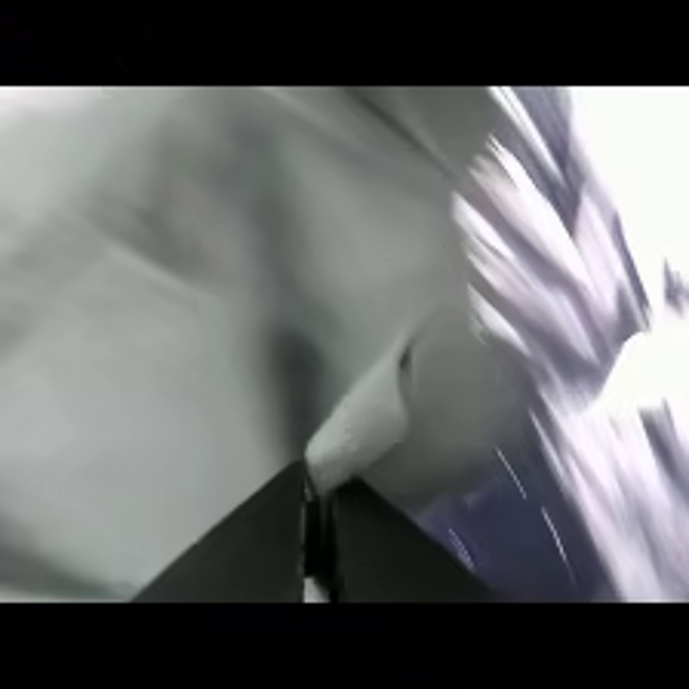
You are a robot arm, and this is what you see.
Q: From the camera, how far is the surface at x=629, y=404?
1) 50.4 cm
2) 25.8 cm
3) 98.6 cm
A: 2
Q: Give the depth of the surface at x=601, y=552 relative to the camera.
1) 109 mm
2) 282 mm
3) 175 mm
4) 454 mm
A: 2
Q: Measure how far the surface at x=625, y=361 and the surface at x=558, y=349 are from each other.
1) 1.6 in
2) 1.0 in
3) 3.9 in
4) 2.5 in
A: 2
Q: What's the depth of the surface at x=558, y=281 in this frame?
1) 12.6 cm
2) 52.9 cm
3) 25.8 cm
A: 3
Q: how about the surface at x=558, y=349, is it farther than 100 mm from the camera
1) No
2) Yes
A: 2
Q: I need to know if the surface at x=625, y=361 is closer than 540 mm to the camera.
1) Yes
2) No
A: 1
